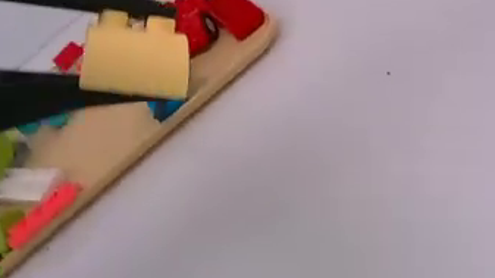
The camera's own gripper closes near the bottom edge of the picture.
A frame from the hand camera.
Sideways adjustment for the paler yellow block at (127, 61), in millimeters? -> Left: 39 mm.
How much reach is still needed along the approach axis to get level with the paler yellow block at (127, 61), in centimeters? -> 8.7 cm.
